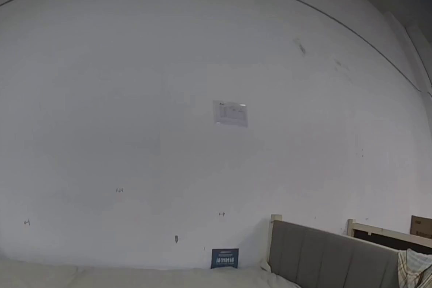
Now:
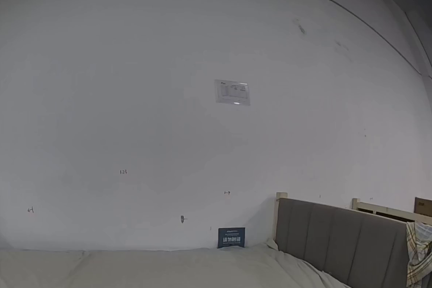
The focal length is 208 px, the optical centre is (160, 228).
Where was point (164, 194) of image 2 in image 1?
[159, 213]
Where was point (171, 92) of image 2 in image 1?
[170, 112]
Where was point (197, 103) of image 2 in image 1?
[195, 123]
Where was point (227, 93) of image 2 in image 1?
[225, 114]
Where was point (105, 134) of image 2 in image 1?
[103, 151]
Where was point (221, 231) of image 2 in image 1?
[214, 251]
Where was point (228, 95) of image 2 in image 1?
[227, 116]
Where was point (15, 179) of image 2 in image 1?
[13, 191]
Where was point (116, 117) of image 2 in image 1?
[115, 134]
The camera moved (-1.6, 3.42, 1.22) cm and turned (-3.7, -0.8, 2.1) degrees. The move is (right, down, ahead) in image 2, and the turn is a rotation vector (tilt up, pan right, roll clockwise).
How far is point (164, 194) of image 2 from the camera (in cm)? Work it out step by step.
Match in image 1: (159, 213)
Lens distortion: small
Corrected for the turn = (159, 213) rotated by (3.7, 0.8, -2.1) degrees = (161, 199)
Parallax in y = 199 - 194 = 5 px, too small to triangulate
Depth ~ 119.4 cm
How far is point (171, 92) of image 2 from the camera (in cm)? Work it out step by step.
Match in image 1: (170, 112)
Lens distortion: too large to triangulate
Depth ~ 106.3 cm
